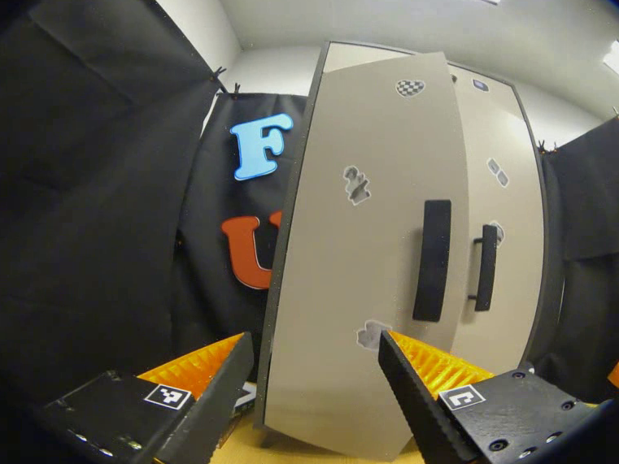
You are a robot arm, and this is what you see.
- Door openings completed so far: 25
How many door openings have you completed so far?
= I have completed 25 door openings so far.
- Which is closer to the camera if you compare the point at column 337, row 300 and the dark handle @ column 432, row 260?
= dark handle @ column 432, row 260
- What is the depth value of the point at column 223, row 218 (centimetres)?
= 96.3
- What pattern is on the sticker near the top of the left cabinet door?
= A black-and-white checkered pattern
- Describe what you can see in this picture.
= A beige cabinet with two dark handles and a few stickers stands in front of black curtains, with a blue letter F and a red letter hanging to its left and gripper fingers in the foreground.
